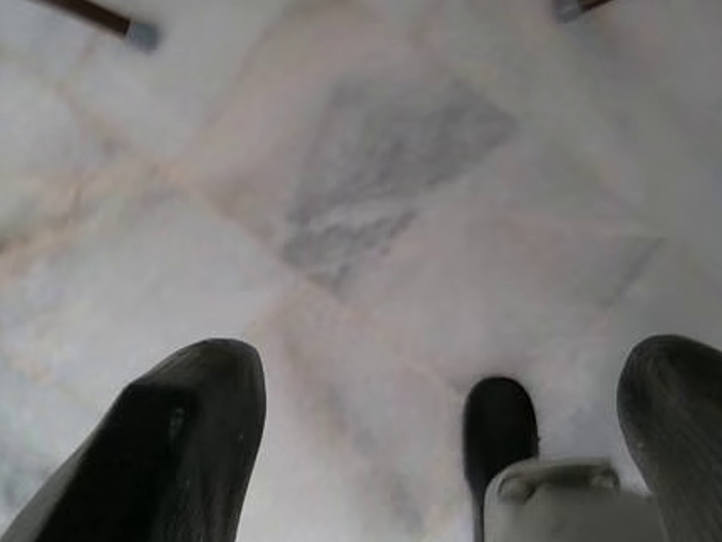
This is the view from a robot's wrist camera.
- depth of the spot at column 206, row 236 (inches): 27.1
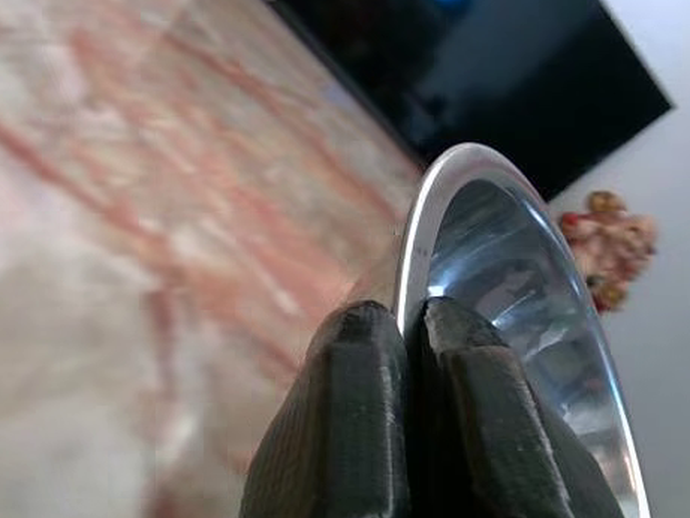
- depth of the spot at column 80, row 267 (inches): 8.9
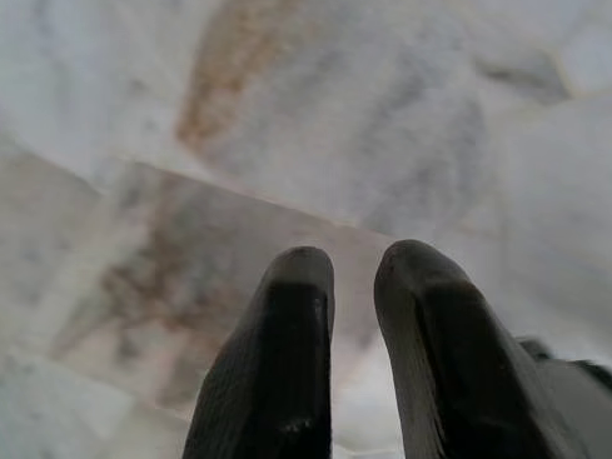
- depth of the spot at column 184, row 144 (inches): 29.8
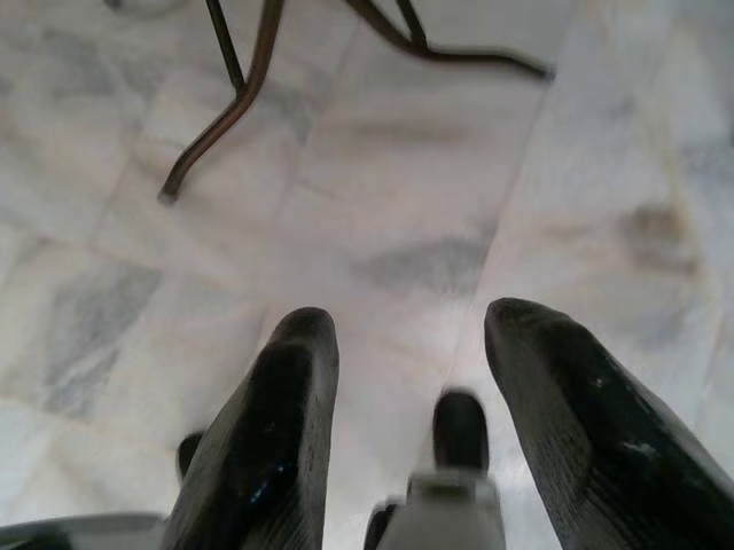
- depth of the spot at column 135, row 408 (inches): 26.5
